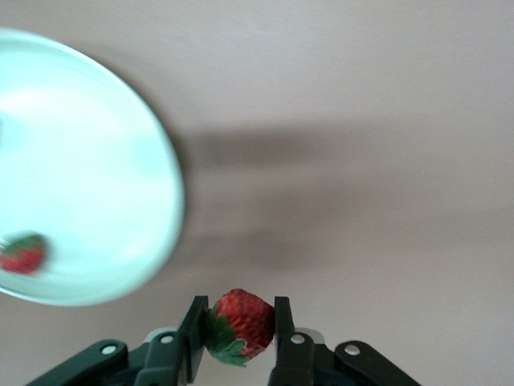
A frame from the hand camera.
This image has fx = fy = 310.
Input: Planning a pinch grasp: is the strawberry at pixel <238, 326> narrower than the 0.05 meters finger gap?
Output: yes
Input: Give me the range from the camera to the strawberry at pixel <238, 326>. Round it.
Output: 13 centimeters
